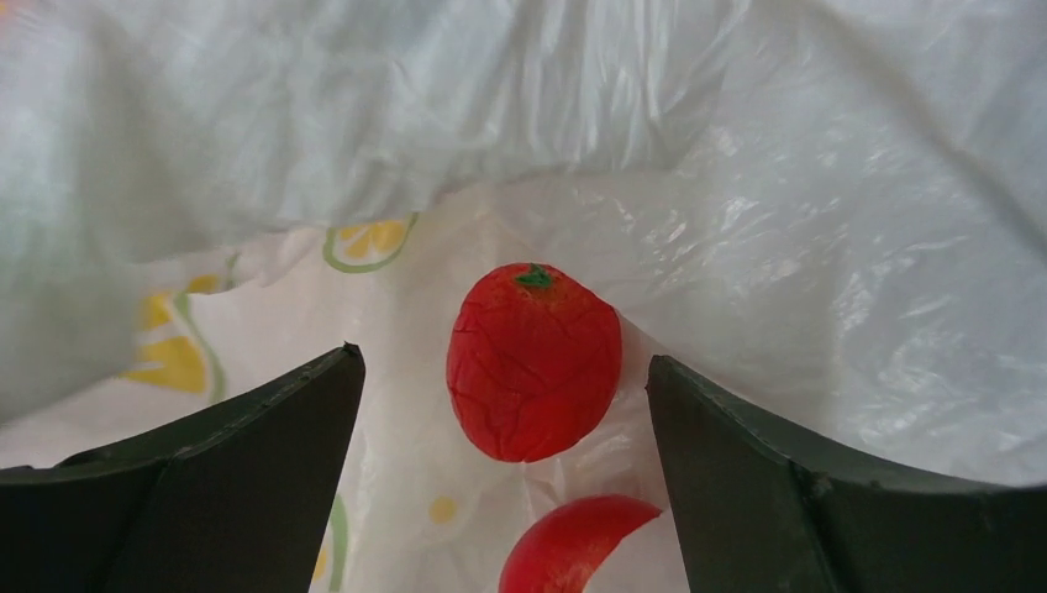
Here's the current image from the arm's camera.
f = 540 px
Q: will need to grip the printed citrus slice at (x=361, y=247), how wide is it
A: 0.9 inches
